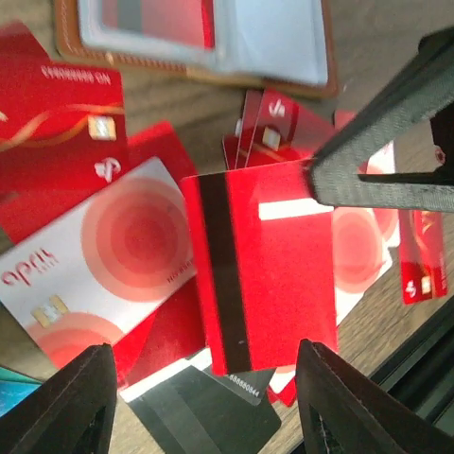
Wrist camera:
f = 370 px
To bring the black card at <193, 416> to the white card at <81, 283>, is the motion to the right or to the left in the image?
left
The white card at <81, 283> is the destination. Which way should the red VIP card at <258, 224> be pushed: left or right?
left
